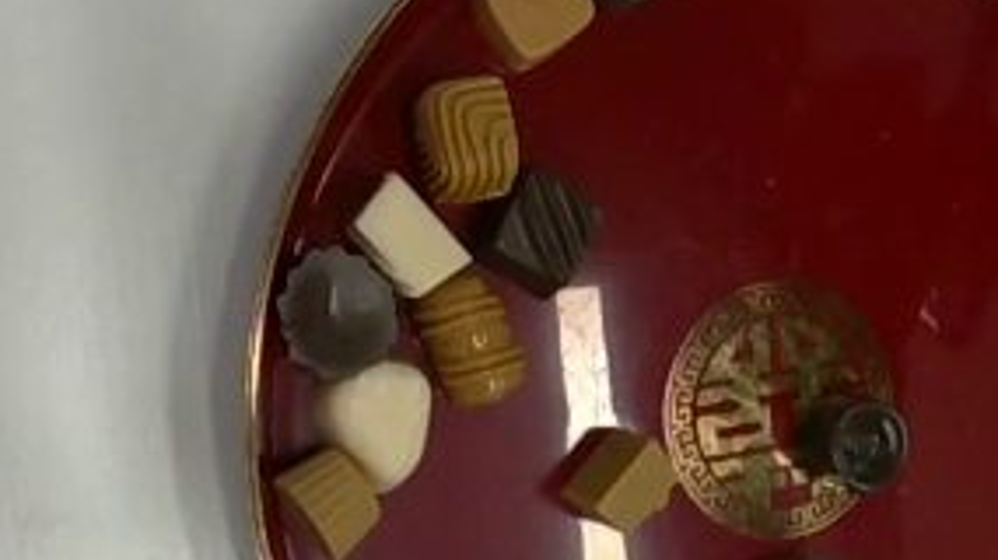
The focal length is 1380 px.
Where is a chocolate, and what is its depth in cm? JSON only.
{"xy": [537, 236], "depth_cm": 33.6}
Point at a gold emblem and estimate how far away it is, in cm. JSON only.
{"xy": [779, 348], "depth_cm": 37.1}
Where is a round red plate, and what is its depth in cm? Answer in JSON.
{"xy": [824, 113], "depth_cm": 37.0}
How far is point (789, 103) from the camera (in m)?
0.367
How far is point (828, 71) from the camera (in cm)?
36.9
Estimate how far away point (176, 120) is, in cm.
32.9
